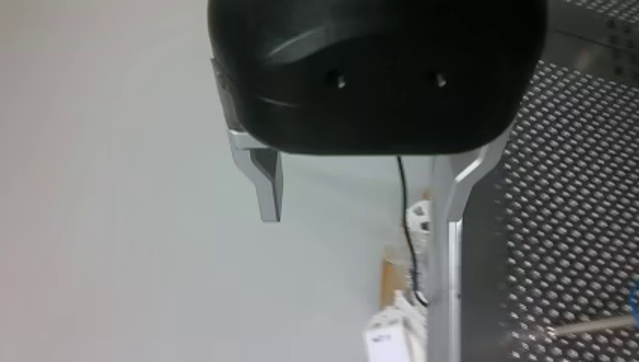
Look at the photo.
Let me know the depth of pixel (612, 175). Approx. 23.5 inches
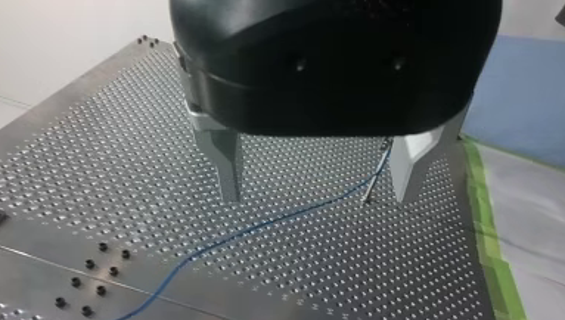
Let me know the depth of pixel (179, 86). Approx. 37.7 inches
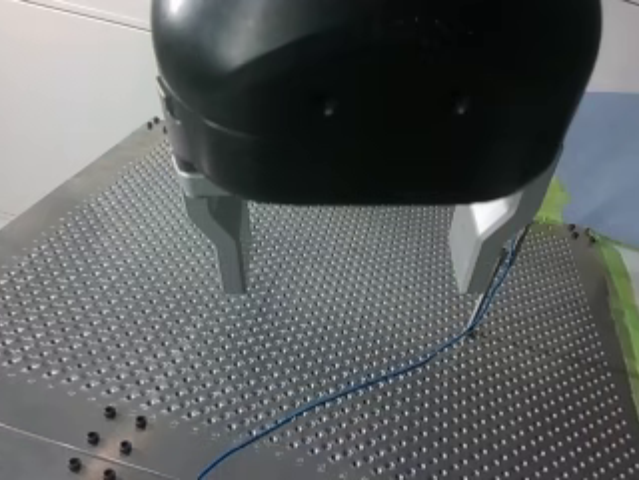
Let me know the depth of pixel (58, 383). Approx. 22.1 inches
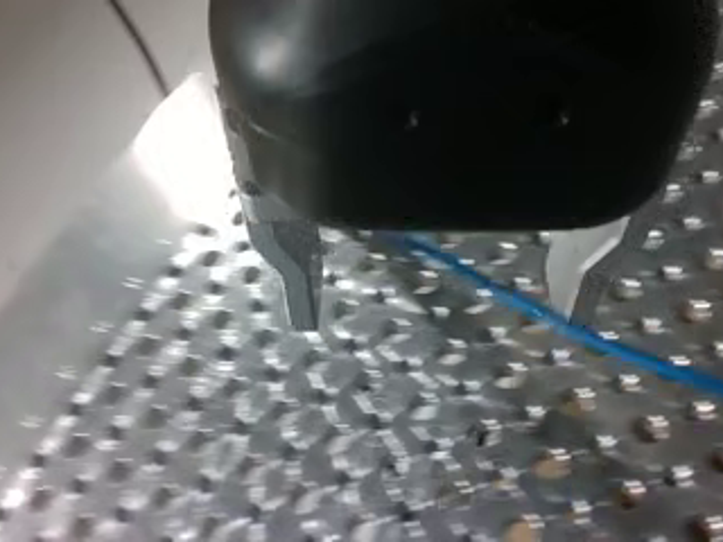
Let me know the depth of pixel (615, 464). Approx. 7.2 inches
